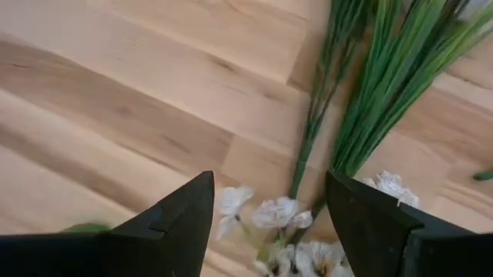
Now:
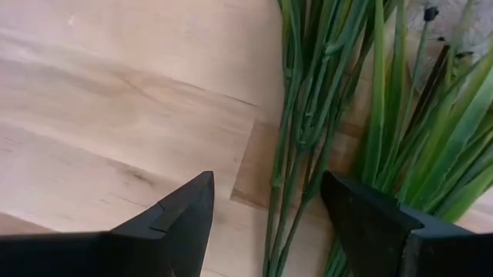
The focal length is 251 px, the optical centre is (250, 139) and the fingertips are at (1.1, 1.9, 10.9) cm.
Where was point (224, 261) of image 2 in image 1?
[276, 130]
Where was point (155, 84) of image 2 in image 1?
[245, 3]
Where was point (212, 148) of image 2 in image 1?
[277, 48]
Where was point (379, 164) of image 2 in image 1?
[378, 54]
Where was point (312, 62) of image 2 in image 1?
out of view
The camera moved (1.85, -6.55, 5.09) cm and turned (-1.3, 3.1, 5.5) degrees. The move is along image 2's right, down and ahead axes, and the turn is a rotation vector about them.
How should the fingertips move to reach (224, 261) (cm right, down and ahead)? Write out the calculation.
Match in image 1: (276, 130)
Lens distortion: small
Corrected for the turn = (276, 130) rotated by (1.3, -3.1, -5.5) degrees = (261, 123)
Disparity in y = 123 − 261 = -138 px
Pixels from centre = 123 − 139 = -16 px
Depth = (focal length × move down − pixels from centre × move ahead) / disparity = (251 × (-6.55) − (-16) × 5.09) / (-138) = (-1644.05 − (-81.44)) / (-138) = -1562.61 / (-138) = 11.3 cm
Right of the camera = (x − centre x) × depth / focal length = (224 − 250) × 11.3 / 251 = -1.2 cm
Down from the camera = (y − centre y) × depth / focal length = (261 − 139) × 11.3 / 251 = 5.5 cm
Offset = (right, down, depth) − fingertips = (-1.2, 5.5, 11.3) − (1.1, 1.9, 10.9) = (-2.3, 3.6, 0.4) cm
Is that point where the fingertips would close? no
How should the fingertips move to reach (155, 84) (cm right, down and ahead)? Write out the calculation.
Match in image 1: (245, 3)
Lens distortion: small
Corrected for the turn = (245, 3) rotated by (1.3, -3.1, -5.5) degrees = (218, -3)
Disparity in y = -3 − 84 = -87 px
Pixels from centre = -3 − 139 = -142 px
Depth = (focal length × move down − pixels from centre × move ahead) / disparity = (251 × (-6.55) − (-142) × 5.09) / (-87) = (-1644.05 − (-722.78)) / (-87) = -921.27 / (-87) = 10.6 cm
Right of the camera = (x − centre x) × depth / focal length = (155 − 250) × 10.6 / 251 = -4.0 cm
Down from the camera = (y − centre y) × depth / focal length = (84 − 139) × 10.6 / 251 = -2.3 cm
Offset = (right, down, depth) − fingertips = (-4.0, -2.3, 10.6) − (1.1, 1.9, 10.9) = (-5.1, -4.2, -0.3) cm
Is that point where the fingertips would close? no
